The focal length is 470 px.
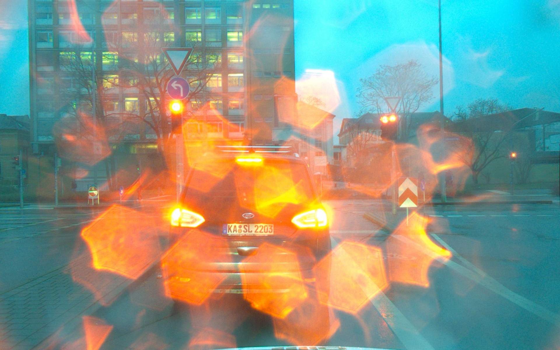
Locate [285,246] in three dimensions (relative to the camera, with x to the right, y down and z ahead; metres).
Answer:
(0.01, 0.71, 4.68)

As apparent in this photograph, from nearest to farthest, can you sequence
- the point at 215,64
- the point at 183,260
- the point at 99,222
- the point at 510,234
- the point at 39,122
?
1. the point at 183,260
2. the point at 510,234
3. the point at 215,64
4. the point at 99,222
5. the point at 39,122

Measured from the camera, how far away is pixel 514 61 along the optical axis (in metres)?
11.6

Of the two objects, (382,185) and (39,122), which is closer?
(382,185)

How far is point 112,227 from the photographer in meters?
28.7

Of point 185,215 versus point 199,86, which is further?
point 199,86

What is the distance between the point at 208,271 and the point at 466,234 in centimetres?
920

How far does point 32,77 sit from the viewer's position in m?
76.3

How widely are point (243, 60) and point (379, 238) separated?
5.83 m

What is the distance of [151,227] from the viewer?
40.7ft

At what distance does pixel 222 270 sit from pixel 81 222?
26.1 meters

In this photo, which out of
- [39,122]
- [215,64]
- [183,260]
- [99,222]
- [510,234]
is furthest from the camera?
[39,122]

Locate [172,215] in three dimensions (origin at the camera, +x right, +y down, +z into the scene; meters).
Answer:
(-1.09, 0.40, 4.58)

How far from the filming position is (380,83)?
15.5m

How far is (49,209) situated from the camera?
2733 centimetres

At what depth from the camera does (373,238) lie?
12.5 m

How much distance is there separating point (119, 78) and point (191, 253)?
8.78 metres

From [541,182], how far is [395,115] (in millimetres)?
47583

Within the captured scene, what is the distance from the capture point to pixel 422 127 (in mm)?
12339

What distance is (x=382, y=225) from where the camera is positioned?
12.5 metres

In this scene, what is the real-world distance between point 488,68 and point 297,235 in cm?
917

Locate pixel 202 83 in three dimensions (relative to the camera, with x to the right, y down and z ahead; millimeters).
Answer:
(-2211, -2261, 12664)

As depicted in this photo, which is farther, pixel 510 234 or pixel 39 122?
pixel 39 122
